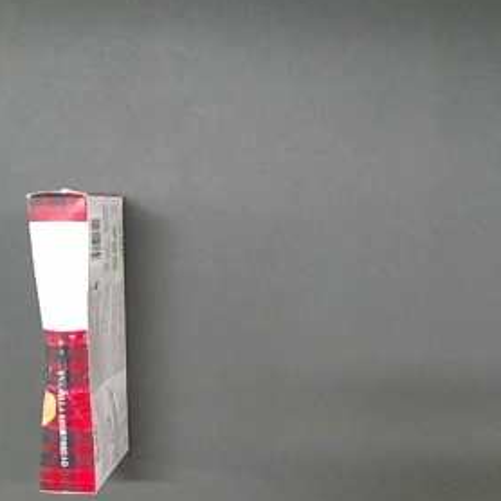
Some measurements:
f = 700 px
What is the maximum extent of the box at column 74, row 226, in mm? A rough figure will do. roughly 204 mm
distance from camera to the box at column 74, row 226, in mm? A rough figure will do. roughly 444 mm
